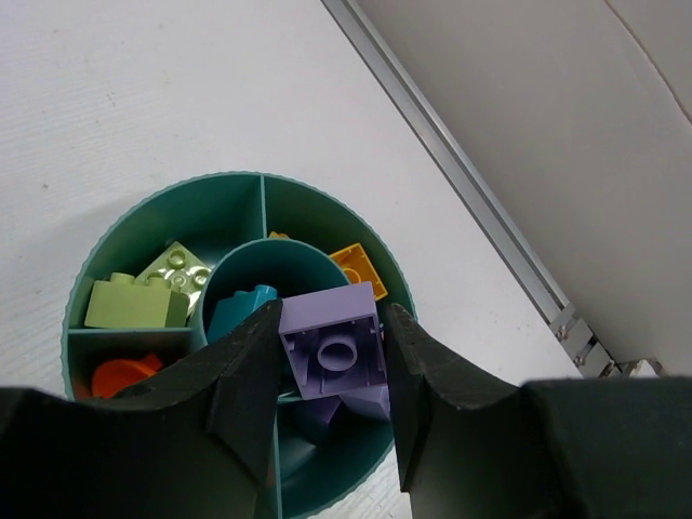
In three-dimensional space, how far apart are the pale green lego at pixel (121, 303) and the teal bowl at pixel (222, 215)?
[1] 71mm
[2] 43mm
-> 1
